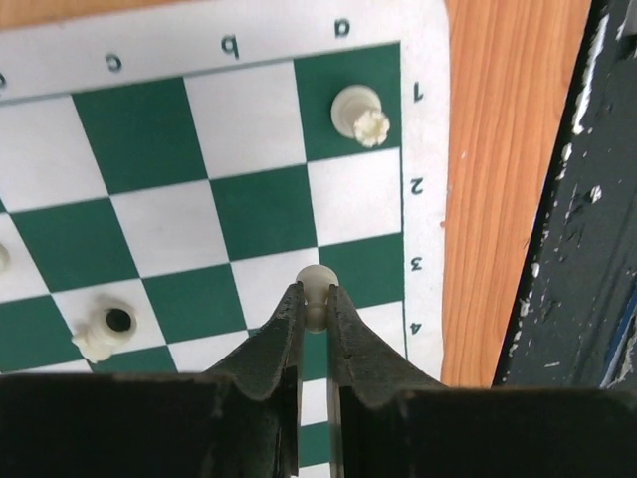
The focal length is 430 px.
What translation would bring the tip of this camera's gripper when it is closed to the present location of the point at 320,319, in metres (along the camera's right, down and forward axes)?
(0.001, 0.006, -0.014)

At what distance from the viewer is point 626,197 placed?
0.635 feet

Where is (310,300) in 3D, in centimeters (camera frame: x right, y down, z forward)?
(-0.3, 2.0, 13.8)

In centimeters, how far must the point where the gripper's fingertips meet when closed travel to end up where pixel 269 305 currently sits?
4.9

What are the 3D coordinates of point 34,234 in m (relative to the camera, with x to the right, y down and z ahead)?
(-0.108, -0.002, 0.162)

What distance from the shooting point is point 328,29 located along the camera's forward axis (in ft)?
0.468

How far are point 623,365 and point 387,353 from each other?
227 millimetres

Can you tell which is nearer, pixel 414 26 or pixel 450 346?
pixel 414 26

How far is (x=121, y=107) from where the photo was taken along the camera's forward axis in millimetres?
145

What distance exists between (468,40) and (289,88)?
6.6 centimetres

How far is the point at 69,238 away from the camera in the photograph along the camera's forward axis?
0.165 meters

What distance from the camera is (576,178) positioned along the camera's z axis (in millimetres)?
185

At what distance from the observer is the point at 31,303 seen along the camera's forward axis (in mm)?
176

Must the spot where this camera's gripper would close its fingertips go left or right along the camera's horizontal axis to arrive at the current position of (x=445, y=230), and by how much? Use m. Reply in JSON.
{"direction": "right", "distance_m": 0.056}

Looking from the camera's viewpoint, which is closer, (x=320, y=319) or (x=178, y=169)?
(x=320, y=319)

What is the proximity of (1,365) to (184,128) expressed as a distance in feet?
0.454

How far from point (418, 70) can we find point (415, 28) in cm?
1.4

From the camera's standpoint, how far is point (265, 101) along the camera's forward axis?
15.1 cm

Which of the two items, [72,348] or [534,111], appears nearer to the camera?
[534,111]

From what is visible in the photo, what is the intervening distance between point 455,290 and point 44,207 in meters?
0.177

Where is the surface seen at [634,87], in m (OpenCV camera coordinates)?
(0.125, -0.060, 0.169)

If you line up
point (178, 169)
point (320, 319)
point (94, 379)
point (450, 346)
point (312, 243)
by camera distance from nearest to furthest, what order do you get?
point (94, 379)
point (320, 319)
point (178, 169)
point (312, 243)
point (450, 346)

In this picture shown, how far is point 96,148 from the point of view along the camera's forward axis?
0.151 m

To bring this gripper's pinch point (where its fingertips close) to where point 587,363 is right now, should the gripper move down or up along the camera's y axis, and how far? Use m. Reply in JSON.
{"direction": "down", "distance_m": 0.053}

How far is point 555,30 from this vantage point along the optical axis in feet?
0.505

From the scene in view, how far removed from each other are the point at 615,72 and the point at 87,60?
0.191 m

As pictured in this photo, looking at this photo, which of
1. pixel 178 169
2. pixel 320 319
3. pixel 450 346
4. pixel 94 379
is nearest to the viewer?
pixel 94 379
